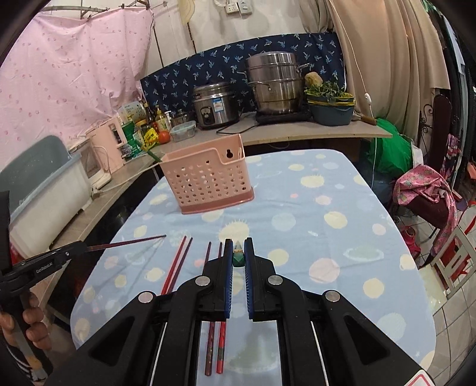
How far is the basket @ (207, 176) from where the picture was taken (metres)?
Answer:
0.386 metres.
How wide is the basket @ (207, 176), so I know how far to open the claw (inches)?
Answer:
7.0 inches.
